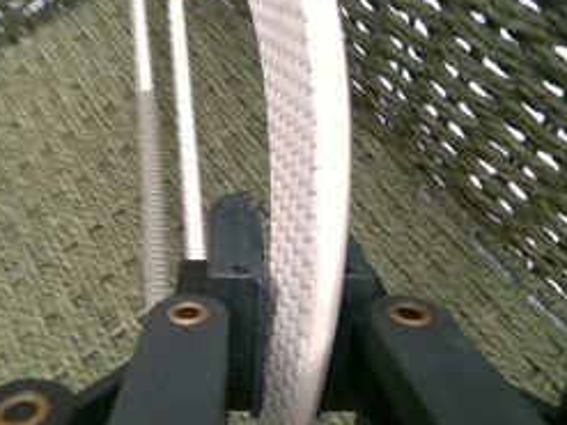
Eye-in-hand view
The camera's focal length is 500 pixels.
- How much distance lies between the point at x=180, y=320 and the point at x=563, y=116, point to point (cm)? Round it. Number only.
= 12
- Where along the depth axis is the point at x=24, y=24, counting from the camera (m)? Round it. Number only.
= 0.26
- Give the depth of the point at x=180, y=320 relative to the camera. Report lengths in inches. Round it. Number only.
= 3
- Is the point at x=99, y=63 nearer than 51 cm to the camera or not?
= Yes
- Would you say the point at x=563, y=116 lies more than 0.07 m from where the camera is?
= Yes
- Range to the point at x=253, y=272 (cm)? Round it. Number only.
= 8
